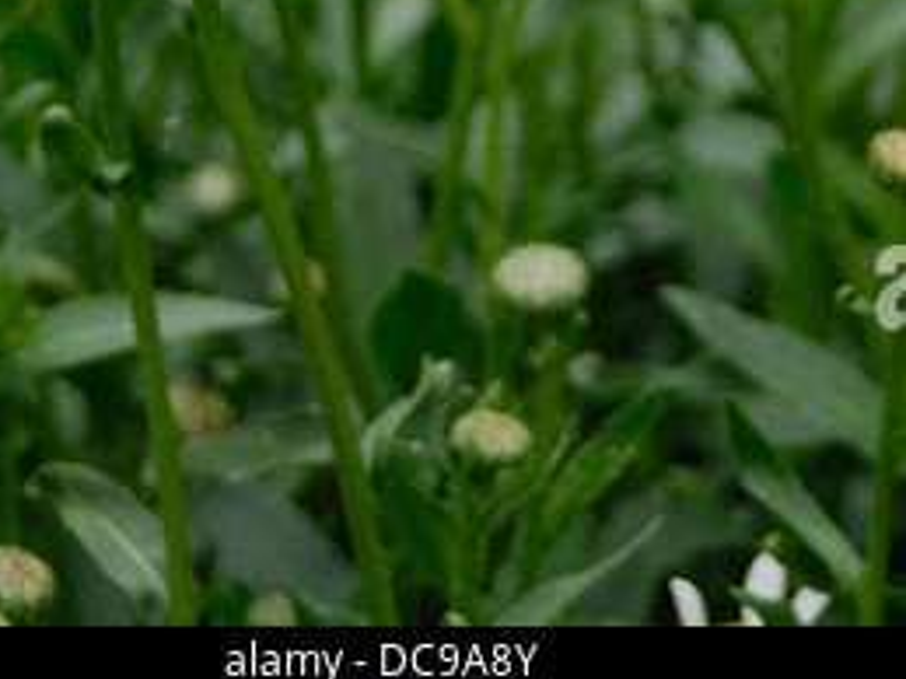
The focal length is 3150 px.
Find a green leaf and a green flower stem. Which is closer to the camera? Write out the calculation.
Green leaf: at (117, 330), depth ≈ 52.5 cm
Green flower stem: at (229, 64), depth ≈ 45.4 cm
Comparison: 45.4 < 52.5
Closer to the camera: green flower stem
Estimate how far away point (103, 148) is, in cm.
48.4
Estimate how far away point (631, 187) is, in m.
0.680
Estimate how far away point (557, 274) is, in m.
0.523
